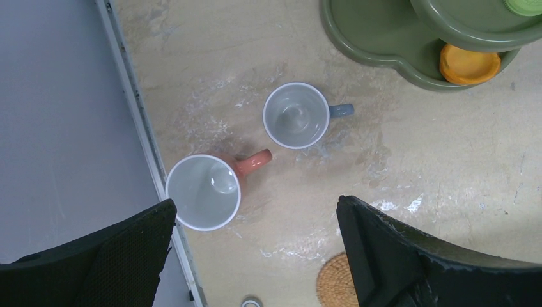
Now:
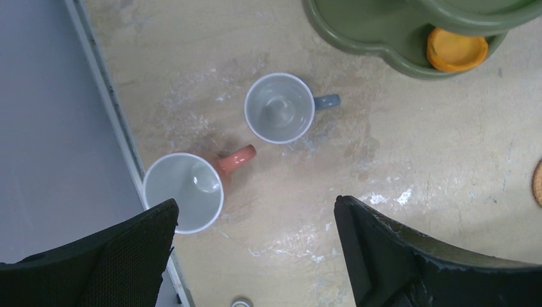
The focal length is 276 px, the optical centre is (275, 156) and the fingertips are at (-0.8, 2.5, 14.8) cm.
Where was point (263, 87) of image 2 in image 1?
[281, 96]
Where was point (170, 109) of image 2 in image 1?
[191, 113]
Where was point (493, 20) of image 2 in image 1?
[502, 38]
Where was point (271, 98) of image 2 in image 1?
[287, 105]
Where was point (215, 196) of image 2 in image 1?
[231, 197]
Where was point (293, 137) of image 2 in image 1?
[308, 143]
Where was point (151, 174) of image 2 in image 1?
[173, 174]
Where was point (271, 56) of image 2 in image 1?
[289, 66]
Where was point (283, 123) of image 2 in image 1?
[298, 130]
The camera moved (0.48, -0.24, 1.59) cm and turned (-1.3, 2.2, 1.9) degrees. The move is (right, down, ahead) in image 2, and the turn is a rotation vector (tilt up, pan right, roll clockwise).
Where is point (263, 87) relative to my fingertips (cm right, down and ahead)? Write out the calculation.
Match in image 1: (281, 96)
Lens distortion: small
Corrected for the turn = (281, 96) rotated by (1.3, -2.2, -1.9) degrees = (268, 89)
Parallax in x = 268 − 263 = 5 px, too small to triangulate
Depth ≈ 27.7 cm
Right of the camera = (x − centre x) × depth / focal length = (263 − 275) × 27.7 / 276 = -1.2 cm
Down from the camera = (y − centre y) × depth / focal length = (87 − 156) × 27.7 / 276 = -6.9 cm
From the fingertips = (right, down, depth) − fingertips = (-1.2, -6.9, 27.7) − (-0.8, 2.5, 14.8) = (-0.4, -9.4, 12.9) cm
Between the fingers? no
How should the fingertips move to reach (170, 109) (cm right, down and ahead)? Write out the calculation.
Match in image 1: (191, 113)
Lens distortion: small
Corrected for the turn = (191, 113) rotated by (1.3, -2.2, -1.9) degrees = (177, 109)
Parallax in x = 177 − 170 = 7 px, too small to triangulate
Depth ≈ 35.9 cm
Right of the camera = (x − centre x) × depth / focal length = (170 − 275) × 35.9 / 276 = -13.7 cm
Down from the camera = (y − centre y) × depth / focal length = (109 − 156) × 35.9 / 276 = -6.1 cm
From the fingertips = (right, down, depth) − fingertips = (-13.7, -6.1, 35.9) − (-0.8, 2.5, 14.8) = (-12.9, -8.6, 21.1) cm
Between the fingers? no
